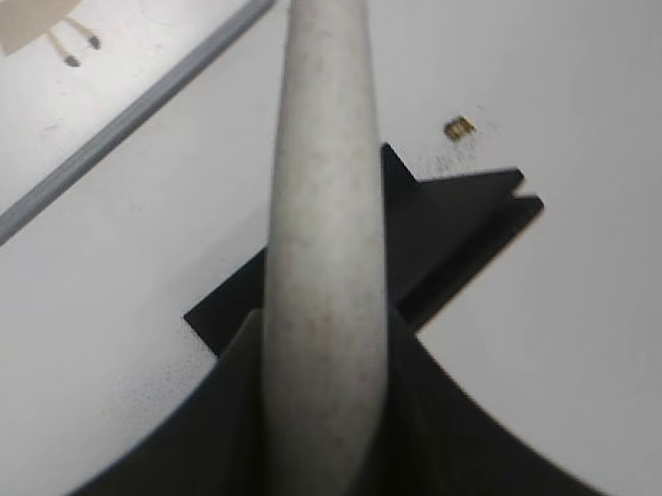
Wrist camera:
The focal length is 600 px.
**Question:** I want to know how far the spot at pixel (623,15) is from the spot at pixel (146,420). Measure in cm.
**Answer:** Roughly 39.0 cm in a straight line.

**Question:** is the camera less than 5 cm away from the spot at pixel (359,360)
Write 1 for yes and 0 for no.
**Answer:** 0

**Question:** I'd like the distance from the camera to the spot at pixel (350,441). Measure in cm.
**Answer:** About 8.1 cm from the camera.

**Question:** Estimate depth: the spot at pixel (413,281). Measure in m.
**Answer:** Approximately 0.238 m.

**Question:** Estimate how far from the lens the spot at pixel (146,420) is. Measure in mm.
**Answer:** It's 337 mm away.

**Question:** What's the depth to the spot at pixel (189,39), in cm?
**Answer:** Somewhere near 32.5 cm.

